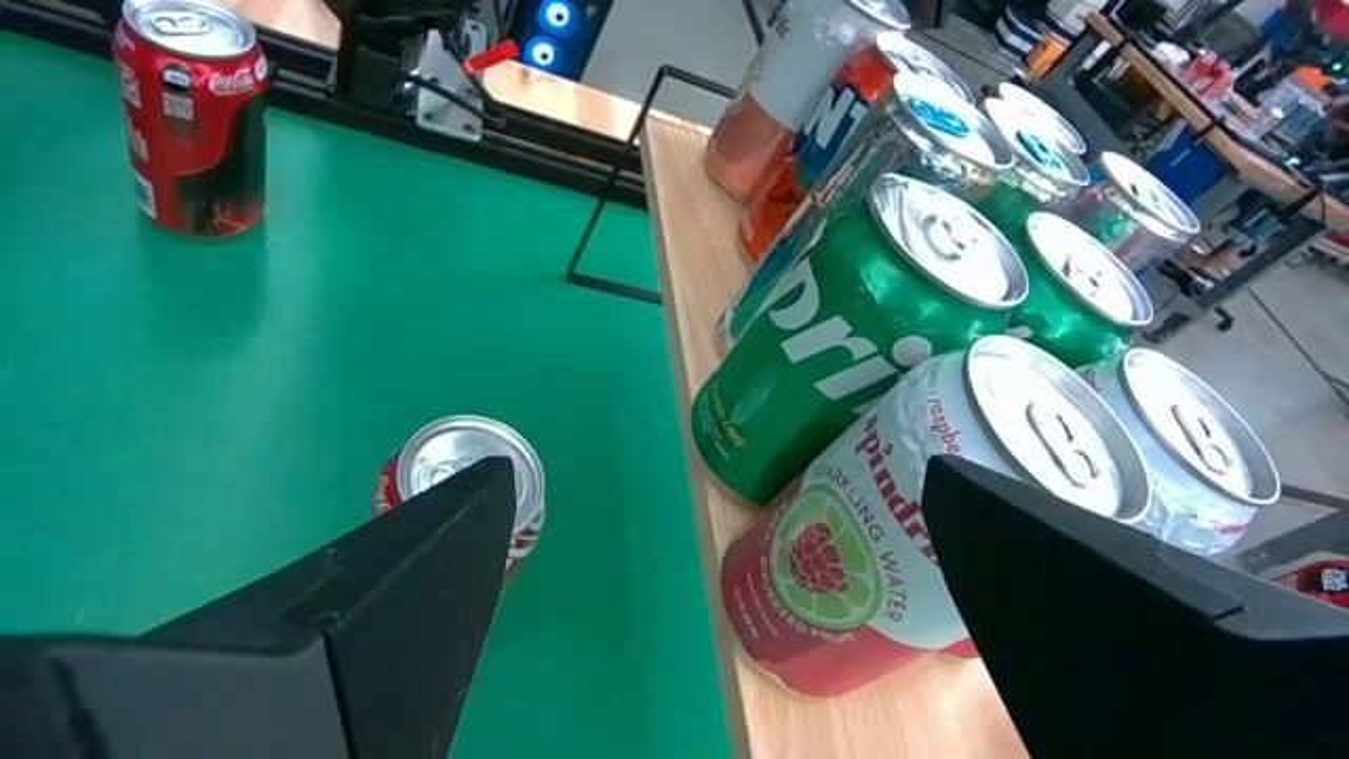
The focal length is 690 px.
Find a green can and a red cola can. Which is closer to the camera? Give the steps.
Green can: at (907, 285), depth ≈ 18.9 cm
Red cola can: at (190, 60), depth ≈ 32.4 cm
Depths: 18.9 < 32.4
Answer: green can
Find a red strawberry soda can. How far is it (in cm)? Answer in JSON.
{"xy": [456, 441], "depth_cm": 26.1}
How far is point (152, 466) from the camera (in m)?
0.320
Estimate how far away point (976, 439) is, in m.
0.156
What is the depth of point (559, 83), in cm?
69.3
